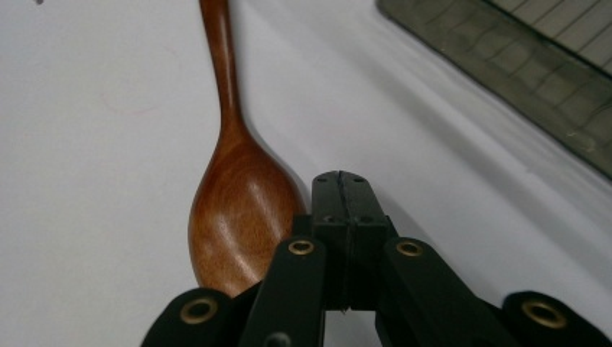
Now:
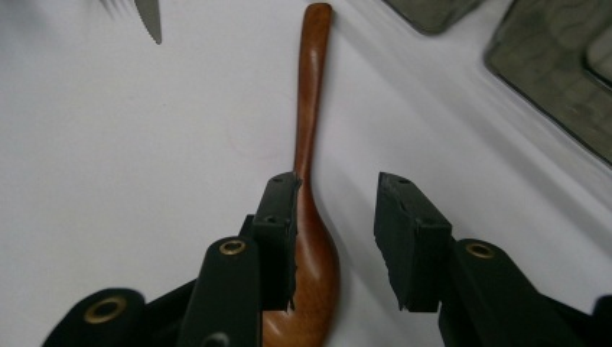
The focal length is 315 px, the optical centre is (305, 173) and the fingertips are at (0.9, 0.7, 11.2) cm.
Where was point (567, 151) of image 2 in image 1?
[462, 90]
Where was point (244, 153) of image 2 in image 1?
[117, 109]
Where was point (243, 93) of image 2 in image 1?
[123, 48]
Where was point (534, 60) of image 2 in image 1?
[423, 2]
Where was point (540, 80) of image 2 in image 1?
[431, 21]
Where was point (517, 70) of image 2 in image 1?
[407, 10]
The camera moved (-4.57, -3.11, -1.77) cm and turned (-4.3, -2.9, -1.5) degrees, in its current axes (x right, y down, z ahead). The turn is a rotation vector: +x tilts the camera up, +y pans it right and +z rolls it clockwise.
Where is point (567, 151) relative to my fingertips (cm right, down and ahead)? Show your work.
In image 1: (462, 90)
Lens distortion: small
Without the rotation = (462, 90) rotated by (4.3, 2.9, 1.5) degrees = (489, 66)
Shift in y = 66 - 151 = -85 px
Pixels from centre = 66 - 173 = -107 px
Depth = (focal length · move down - pixels from centre · move ahead) / shift = (315 · (-3.11) - (-107) · (-1.77)) / (-85) = (-979.65 - 189.39) / (-85) = -1169.04 / (-85) = 13.8 cm
Right of the camera = (x - centre x) · depth / focal length = (567 - 305) · 13.8 / 315 = 11.5 cm
Down from the camera = (y - centre y) · depth / focal length = (151 - 173) · 13.8 / 315 = -1.0 cm
Offset = (right, down, depth) - fingertips = (11.5, -1.0, 13.8) - (0.9, 0.7, 11.2) = (10.6, -1.7, 2.6) cm
Between the fingers? no
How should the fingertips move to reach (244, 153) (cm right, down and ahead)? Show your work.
In image 1: (117, 109)
Lens distortion: small
Without the rotation = (117, 109) rotated by (4.3, 2.9, 1.5) degrees = (137, 81)
Shift in x = 137 - 244 = -107 px
Pixels from centre = 137 - 305 = -168 px
Depth = (focal length · move right - pixels from centre · move ahead) / shift = (315 · (-4.57) - (-168) · (-1.77)) / (-107) = (-1439.55 - 297.36) / (-107) = -1736.91 / (-107) = 16.2 cm
Right of the camera = (x - centre x) · depth / focal length = (244 - 305) · 16.2 / 315 = -3.1 cm
Down from the camera = (y - centre y) · depth / focal length = (153 - 173) · 16.2 / 315 = -1.0 cm
Offset = (right, down, depth) - fingertips = (-3.1, -1.0, 16.2) - (0.9, 0.7, 11.2) = (-4.0, -1.7, 5.0) cm
Between the fingers? no
